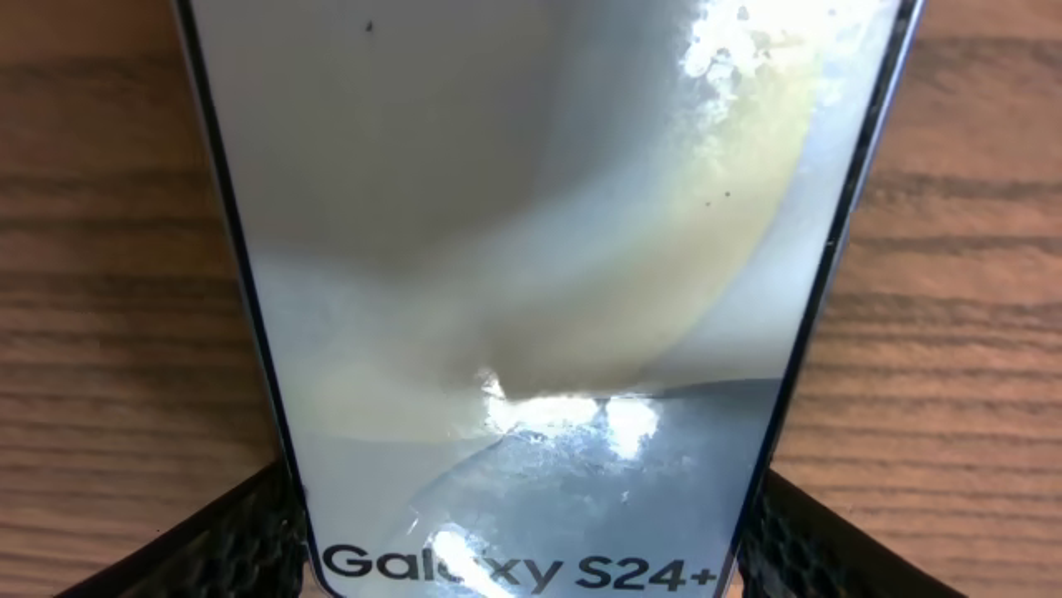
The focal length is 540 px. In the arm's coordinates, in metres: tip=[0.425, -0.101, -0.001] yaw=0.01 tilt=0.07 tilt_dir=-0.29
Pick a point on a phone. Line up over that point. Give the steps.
Phone: at (540, 181)
Going straight down, the gripper lands at: (526, 491)
Gap right in the picture ≈ 0.001 m
Gap up in the picture ≈ 0.057 m
Picture right, in the arm's axes = (cos(yaw), sin(yaw)) = (cos(0.01), sin(0.01)) = (1.000, 0.010)
Picture up, in the arm's axes = (-sin(yaw), cos(yaw)) = (-0.010, 1.000)
Move = gap right × picture right + gap up × picture up = 0.001 × (1.000, 0.010) + 0.057 × (-0.010, 1.000) = (0.000, 0.057) m
Goal = tip + move = (0.425, -0.101) + (0.000, 0.057) = (0.425, -0.044) m
Length of the move = √(0.000² + 0.057²) = 0.057 m
Lined up to begin with (within 0.02 m)? 0.057 ≥ 0.02, so no
